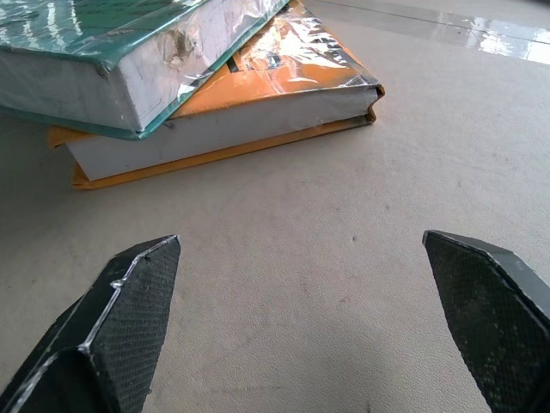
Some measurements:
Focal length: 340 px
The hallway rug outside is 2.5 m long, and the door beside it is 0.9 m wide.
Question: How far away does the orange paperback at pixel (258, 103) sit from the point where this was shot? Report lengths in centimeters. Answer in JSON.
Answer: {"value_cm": 15.7}

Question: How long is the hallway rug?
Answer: The hallway rug is 2.5 m long.

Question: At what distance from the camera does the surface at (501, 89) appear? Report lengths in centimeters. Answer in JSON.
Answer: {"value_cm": 20.5}

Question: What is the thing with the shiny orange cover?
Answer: It is a thick book.

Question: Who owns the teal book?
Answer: Can't tell from the photo.

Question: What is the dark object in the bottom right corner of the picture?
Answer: It is one of the gripper's black fingers.

